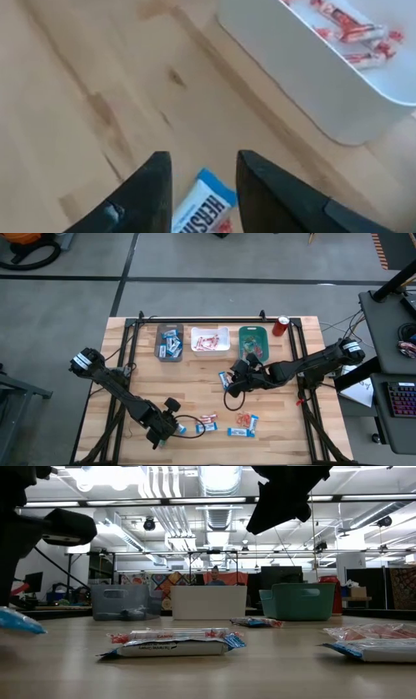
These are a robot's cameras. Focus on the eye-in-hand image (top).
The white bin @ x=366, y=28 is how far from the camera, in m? 0.339 meters.
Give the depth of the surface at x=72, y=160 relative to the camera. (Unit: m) 0.276 meters.
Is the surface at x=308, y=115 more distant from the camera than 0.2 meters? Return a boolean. True
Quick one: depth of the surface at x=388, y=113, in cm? 25.0 centimeters.
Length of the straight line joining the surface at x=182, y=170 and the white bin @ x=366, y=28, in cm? 20.2 centimeters.
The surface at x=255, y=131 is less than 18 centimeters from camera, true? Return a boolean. False
